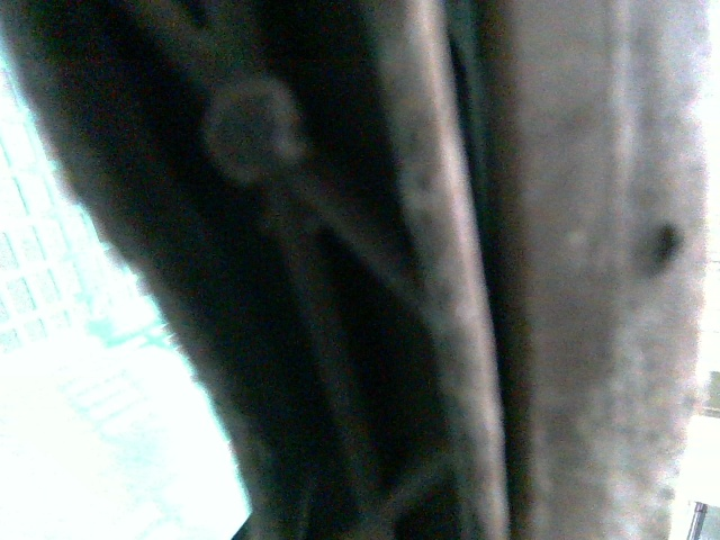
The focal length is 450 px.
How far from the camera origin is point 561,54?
0.186 ft

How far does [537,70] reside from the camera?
5.7 cm

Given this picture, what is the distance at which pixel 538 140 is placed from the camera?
0.061 metres

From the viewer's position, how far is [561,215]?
6.4 centimetres

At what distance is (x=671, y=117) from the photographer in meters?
0.061

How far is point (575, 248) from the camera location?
66mm

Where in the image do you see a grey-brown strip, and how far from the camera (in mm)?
[596, 271], 68 mm

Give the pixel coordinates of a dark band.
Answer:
[305,293]

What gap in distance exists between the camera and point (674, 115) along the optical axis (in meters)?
0.061
